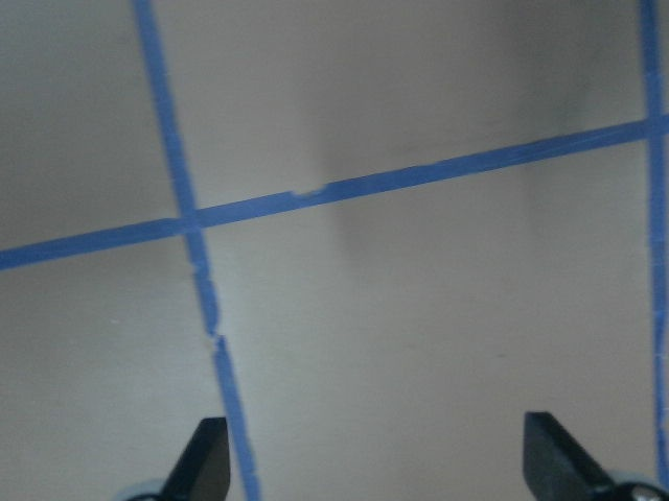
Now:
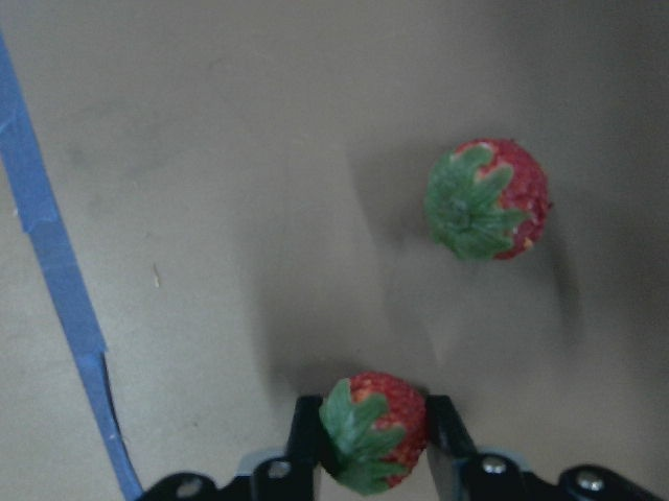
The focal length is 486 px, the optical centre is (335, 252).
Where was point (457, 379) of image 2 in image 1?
out of view
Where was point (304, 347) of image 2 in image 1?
out of view
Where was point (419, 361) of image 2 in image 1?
out of view
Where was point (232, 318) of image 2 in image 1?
out of view
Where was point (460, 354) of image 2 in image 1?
out of view
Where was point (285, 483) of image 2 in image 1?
on the gripper
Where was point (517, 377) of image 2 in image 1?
out of view
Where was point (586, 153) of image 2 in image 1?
out of view
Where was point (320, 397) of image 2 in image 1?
out of view
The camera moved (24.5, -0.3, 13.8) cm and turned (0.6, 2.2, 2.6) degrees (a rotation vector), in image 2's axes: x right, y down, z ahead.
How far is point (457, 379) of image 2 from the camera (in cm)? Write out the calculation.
Match in image 1: out of view, so can't triangulate
Depth by eye ~ 15.6 cm
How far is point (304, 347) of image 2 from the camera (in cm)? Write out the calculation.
Match in image 1: out of view, so can't triangulate
Depth by eye ~ 14.9 cm
